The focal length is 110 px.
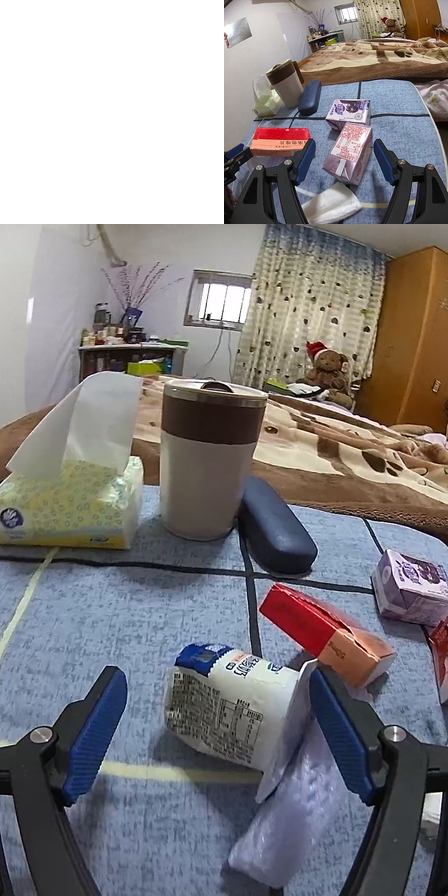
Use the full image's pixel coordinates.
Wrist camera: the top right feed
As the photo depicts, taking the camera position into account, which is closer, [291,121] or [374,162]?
[374,162]

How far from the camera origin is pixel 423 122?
5.71 inches

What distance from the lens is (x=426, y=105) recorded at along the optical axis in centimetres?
17.0

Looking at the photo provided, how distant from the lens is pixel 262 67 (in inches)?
42.13

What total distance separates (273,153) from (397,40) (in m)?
1.46

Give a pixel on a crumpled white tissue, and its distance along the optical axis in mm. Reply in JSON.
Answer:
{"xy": [332, 205], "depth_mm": 90}

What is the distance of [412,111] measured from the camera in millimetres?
171

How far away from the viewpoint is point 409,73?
0.30m

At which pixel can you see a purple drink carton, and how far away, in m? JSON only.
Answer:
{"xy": [349, 111], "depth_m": 0.174}

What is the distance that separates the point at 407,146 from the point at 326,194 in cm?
13.5

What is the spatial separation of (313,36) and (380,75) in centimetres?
227.2

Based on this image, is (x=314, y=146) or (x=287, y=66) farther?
(x=287, y=66)

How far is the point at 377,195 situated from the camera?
97 mm

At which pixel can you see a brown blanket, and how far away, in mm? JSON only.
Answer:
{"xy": [389, 58], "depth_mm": 535}

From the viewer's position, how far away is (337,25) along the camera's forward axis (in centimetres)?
184.6

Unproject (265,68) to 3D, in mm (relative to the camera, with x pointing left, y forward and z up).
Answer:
(968, 1123, 593)

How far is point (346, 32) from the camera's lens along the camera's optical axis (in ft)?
6.32

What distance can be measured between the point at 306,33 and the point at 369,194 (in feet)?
8.54

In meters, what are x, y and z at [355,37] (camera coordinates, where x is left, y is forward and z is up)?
(-0.404, 1.957, 1.703)

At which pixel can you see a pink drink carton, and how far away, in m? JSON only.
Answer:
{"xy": [351, 152], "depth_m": 0.106}

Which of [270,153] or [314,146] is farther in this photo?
[270,153]
